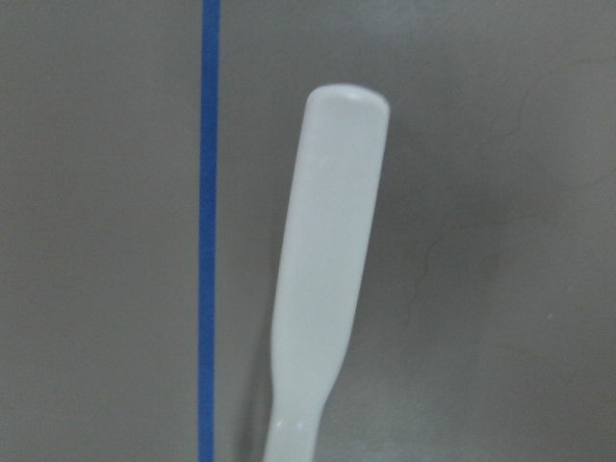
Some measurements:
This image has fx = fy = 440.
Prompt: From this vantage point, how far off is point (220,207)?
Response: roughly 0.257 meters

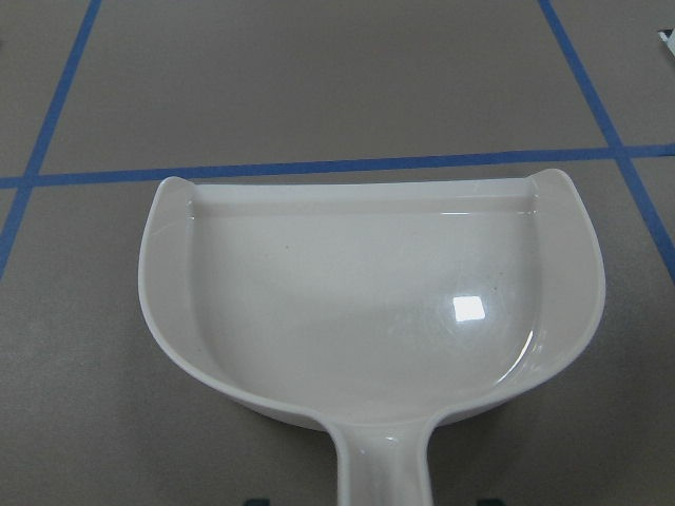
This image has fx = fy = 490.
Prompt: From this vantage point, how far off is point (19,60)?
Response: roughly 0.391 meters

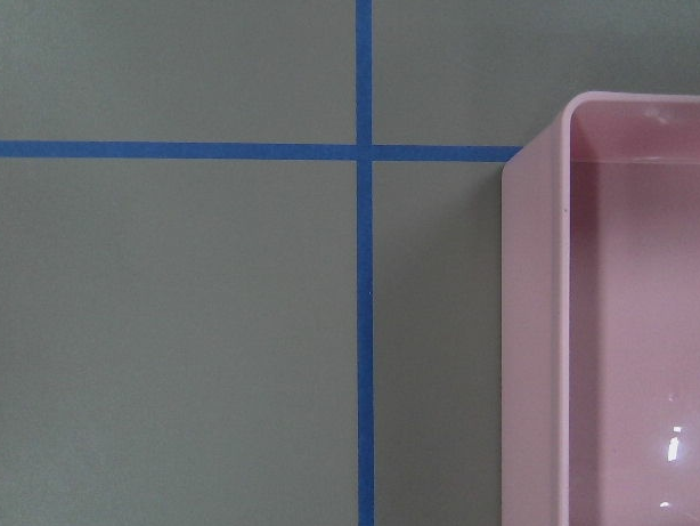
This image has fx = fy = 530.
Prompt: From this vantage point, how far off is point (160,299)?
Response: roughly 0.332 meters

